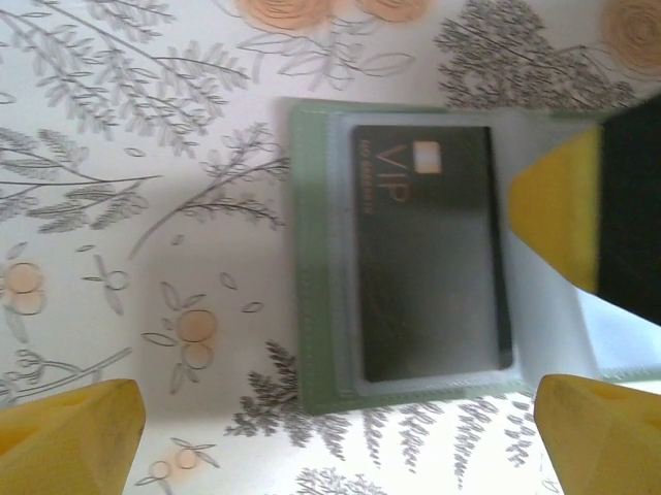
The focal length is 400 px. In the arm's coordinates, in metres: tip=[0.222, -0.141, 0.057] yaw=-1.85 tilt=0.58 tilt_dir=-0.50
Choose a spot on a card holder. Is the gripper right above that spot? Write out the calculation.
Card holder: pixel (311, 258)
Spot straight below the gripper: (324, 366)
Offset right in the picture ≈ -0.004 m
Offset up in the picture ≈ 0.036 m
Picture right, in the arm's axes = (cos(yaw), sin(yaw)) = (cos(-1.85), sin(-1.85)) = (-0.276, -0.961)
Picture up, in the arm's axes = (-sin(yaw), cos(yaw)) = (0.961, -0.276)
Move = offset right × picture right + offset up × picture up = -0.004 × (-0.276, -0.961) + 0.036 × (0.961, -0.276) = (0.036, -0.006) m
New position = tip + move = (0.222, -0.141) + (0.036, -0.006) = (0.258, -0.147) m
Length of the move = √(0.036² + (-0.006)²) = 0.036 m
Lined up (within 0.02 m)? 0.036 ≥ 0.02, so no
